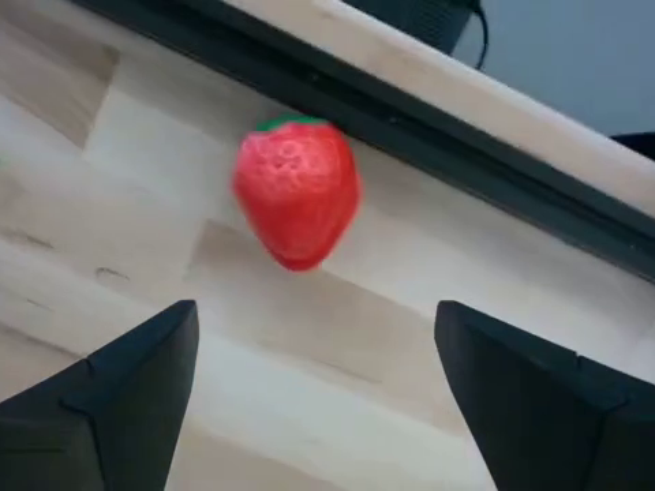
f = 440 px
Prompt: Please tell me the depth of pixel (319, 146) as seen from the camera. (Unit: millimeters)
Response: It's about 138 millimeters away.

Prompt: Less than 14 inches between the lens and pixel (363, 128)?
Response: yes

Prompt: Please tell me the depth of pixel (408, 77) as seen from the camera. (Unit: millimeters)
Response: Pixel (408, 77) sits about 164 millimeters away.

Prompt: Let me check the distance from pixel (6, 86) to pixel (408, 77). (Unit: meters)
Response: My estimate is 0.152 meters.

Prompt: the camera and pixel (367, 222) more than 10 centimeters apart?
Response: yes

